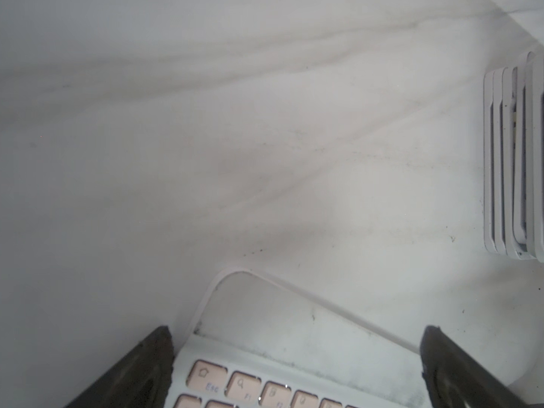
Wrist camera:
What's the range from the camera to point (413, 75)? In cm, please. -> 15.8 centimeters.
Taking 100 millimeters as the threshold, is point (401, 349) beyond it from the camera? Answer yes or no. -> Yes.
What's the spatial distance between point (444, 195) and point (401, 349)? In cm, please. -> 10.2 centimeters.
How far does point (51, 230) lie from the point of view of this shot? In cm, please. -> 9.2 centimeters.
